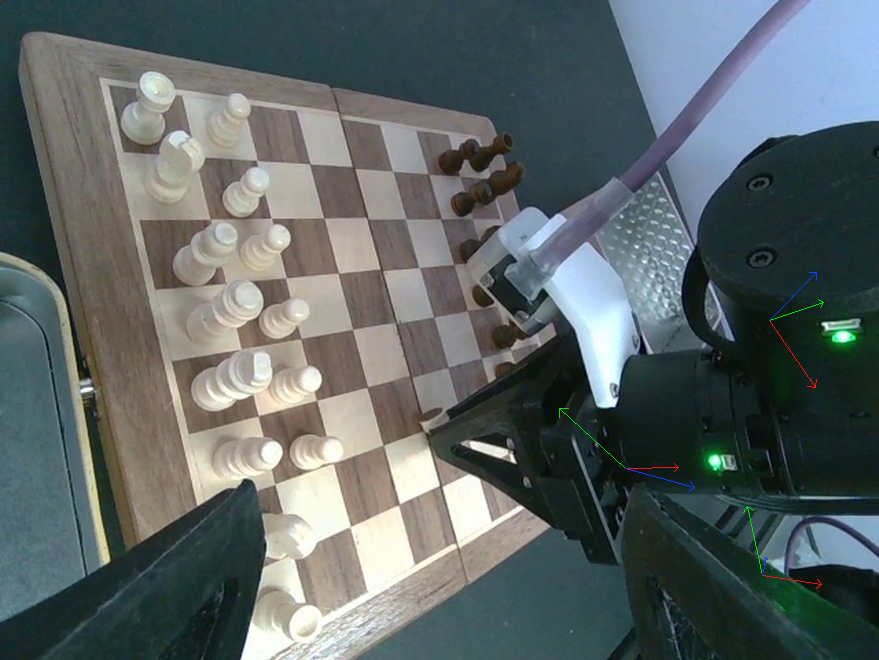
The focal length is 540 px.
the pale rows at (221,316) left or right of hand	left
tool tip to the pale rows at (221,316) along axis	11.3 cm
